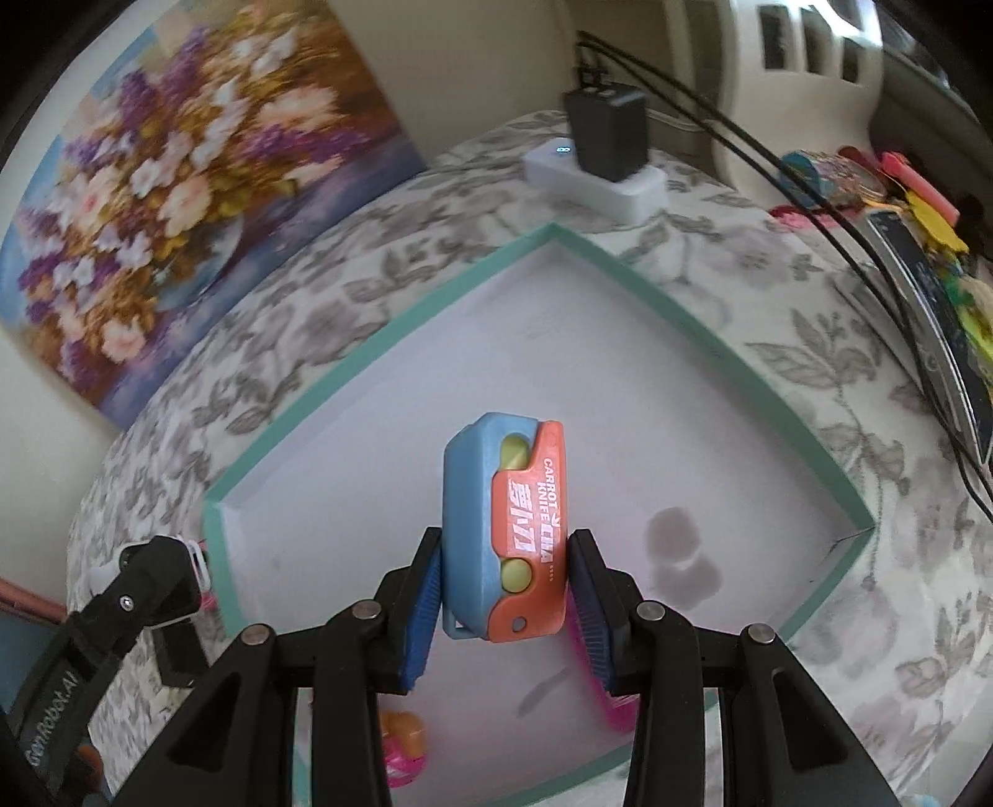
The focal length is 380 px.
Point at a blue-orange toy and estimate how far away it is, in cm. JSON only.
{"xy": [504, 533], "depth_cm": 10.6}
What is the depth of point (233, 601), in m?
0.171
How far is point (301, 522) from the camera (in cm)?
19.8
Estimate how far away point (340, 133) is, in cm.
26.8
